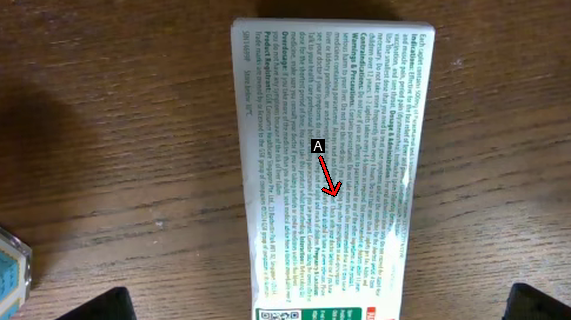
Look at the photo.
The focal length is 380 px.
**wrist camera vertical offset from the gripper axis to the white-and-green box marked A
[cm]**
up by 1.9 cm

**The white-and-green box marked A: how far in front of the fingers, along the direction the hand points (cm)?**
2.4 cm

